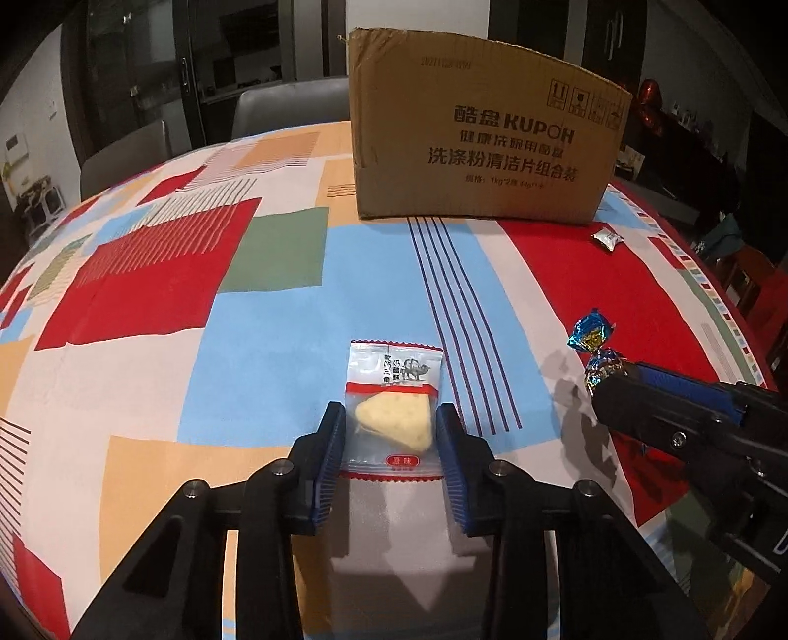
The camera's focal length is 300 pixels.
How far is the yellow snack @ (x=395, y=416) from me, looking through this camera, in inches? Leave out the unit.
4.7

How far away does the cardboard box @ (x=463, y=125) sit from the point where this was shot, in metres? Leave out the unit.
0.169

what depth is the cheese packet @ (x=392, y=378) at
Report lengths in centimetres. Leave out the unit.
13.0

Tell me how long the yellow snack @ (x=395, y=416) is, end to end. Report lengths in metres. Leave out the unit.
0.030

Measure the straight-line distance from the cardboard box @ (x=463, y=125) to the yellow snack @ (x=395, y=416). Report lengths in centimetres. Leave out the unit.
19.1

